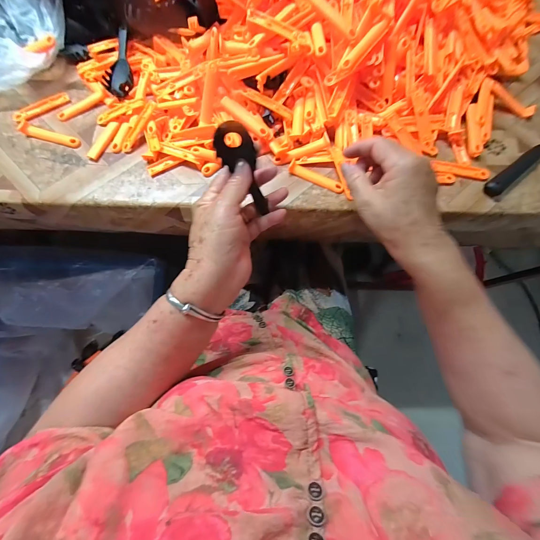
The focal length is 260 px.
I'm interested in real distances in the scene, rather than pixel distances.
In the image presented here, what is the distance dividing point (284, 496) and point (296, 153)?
353 mm

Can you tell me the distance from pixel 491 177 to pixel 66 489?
537 millimetres

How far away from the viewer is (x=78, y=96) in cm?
37.9

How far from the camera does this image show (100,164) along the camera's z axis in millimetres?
353

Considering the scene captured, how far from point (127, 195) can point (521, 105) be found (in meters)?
0.588

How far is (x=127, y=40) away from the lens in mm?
374

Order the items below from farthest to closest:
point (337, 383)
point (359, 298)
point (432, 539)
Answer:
point (359, 298), point (337, 383), point (432, 539)

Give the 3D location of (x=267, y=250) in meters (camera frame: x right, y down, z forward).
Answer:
(-0.004, -0.038, 0.519)

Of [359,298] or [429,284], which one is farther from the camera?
[359,298]

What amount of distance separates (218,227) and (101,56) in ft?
1.205

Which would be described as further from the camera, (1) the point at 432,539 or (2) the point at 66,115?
(2) the point at 66,115

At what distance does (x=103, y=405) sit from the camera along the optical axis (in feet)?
0.758

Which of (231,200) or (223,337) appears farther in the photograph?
(223,337)

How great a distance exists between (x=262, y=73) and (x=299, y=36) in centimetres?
6.1

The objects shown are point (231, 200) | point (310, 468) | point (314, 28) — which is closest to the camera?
point (310, 468)

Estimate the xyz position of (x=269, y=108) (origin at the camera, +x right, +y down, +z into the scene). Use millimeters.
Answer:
(0, -218, 356)

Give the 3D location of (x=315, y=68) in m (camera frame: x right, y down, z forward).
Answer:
(0.061, -0.267, 0.349)

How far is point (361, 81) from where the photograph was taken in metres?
0.359

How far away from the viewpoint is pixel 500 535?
14.4 centimetres

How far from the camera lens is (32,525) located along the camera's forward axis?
139mm

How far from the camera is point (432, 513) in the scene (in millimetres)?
151

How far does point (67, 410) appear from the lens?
0.234 m

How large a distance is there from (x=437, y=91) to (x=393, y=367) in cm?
93.5
